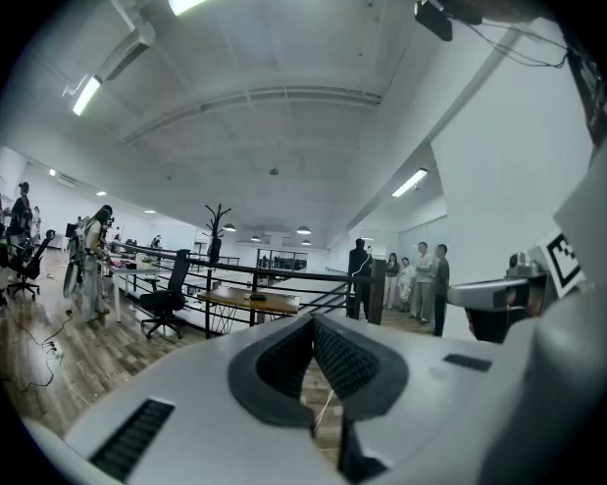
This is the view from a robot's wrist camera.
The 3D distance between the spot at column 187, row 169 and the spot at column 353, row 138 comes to 4.81 metres.
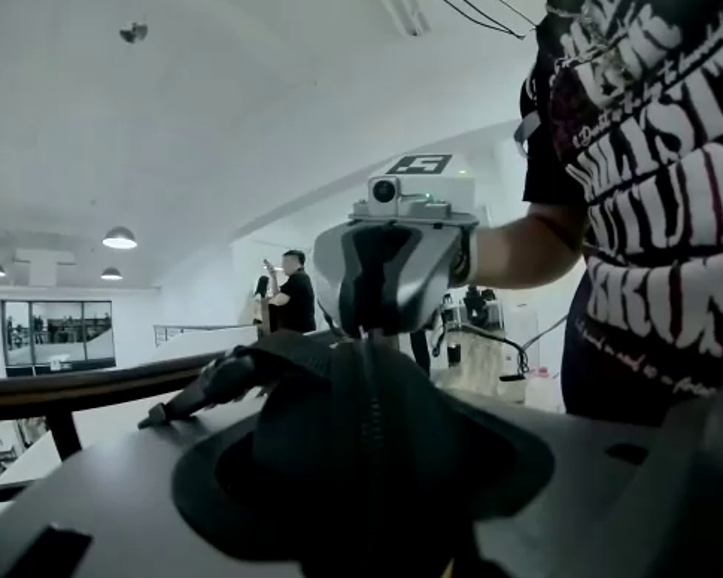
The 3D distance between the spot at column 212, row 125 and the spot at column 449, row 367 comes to 4.84 metres.
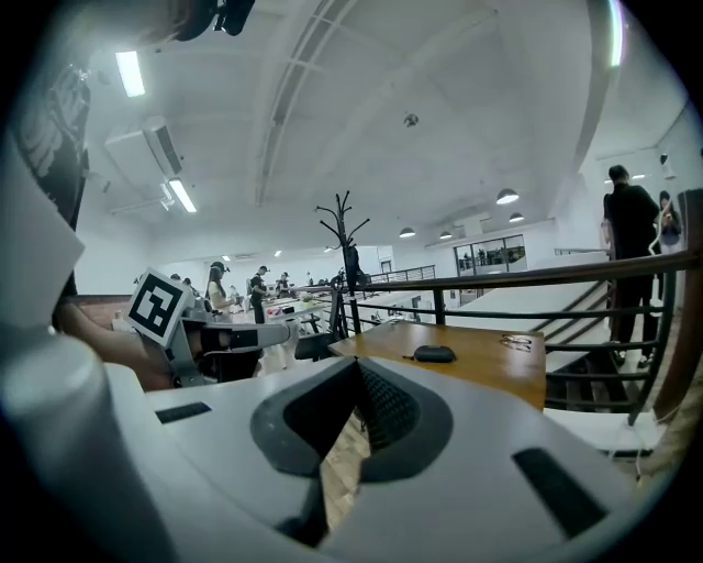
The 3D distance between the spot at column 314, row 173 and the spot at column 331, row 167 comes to 0.42 metres.
